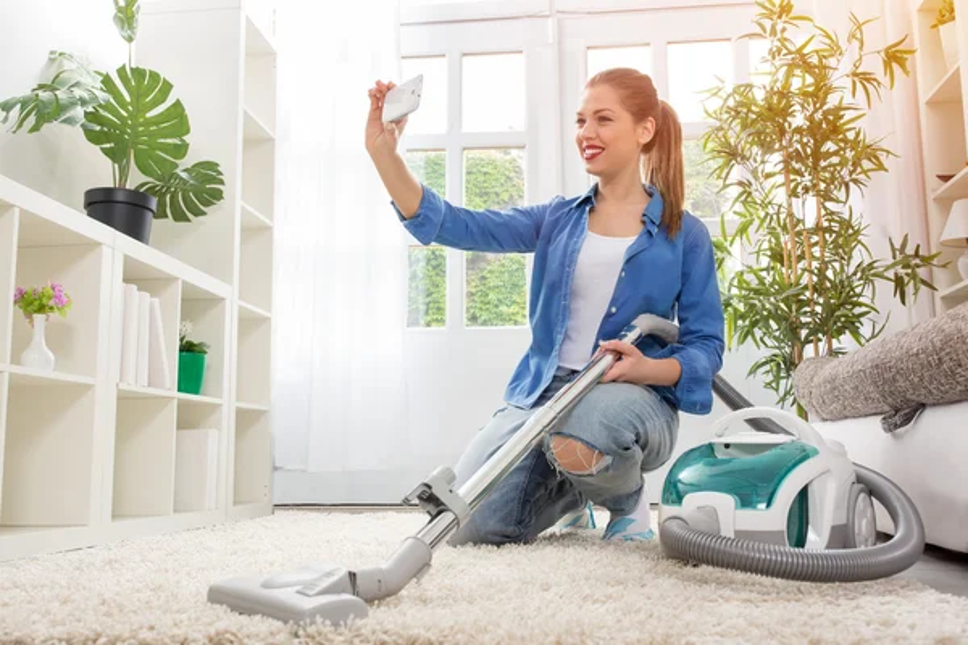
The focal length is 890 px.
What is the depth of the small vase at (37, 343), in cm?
168.8
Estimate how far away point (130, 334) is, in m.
1.966
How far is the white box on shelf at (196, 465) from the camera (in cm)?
231.4
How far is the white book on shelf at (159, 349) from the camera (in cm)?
210.4
